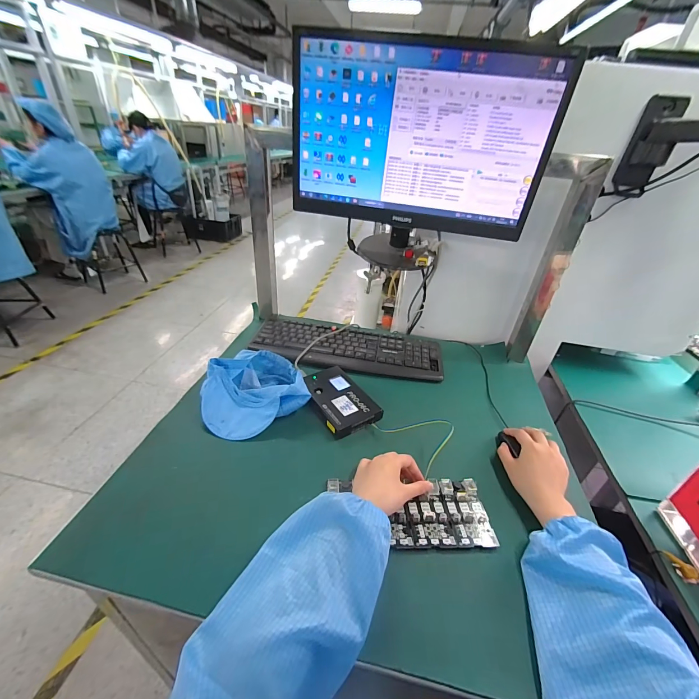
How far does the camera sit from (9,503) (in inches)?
44.66

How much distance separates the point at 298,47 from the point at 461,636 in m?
0.826

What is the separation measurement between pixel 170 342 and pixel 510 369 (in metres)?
1.918

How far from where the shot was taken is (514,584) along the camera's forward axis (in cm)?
39.6

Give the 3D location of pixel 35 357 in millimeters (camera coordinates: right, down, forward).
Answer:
(-1661, 43, 1740)

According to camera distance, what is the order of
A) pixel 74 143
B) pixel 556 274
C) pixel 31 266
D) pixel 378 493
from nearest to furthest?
pixel 378 493 < pixel 556 274 < pixel 31 266 < pixel 74 143

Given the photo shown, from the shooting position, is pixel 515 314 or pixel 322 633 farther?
pixel 515 314

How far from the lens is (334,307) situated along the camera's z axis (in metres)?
2.618

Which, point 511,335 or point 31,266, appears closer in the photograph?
point 511,335

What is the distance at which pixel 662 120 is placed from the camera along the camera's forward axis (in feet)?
1.814

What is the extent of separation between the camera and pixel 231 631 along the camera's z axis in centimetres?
31.6

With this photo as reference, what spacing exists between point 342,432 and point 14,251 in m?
2.071

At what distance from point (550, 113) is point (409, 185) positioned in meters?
0.226

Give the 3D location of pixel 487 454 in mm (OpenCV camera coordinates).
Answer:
(236, 179, 563)

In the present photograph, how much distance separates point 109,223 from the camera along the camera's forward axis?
2210 millimetres

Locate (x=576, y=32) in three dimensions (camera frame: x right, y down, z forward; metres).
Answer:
(1.078, -1.504, 1.562)

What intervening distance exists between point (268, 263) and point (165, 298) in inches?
76.94

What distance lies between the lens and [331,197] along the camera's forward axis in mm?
629

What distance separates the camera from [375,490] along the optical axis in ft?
1.405

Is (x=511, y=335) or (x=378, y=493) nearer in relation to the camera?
(x=378, y=493)

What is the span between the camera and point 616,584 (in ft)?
1.143

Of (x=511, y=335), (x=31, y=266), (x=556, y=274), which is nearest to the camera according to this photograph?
(x=556, y=274)

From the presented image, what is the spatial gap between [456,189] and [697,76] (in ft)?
1.299
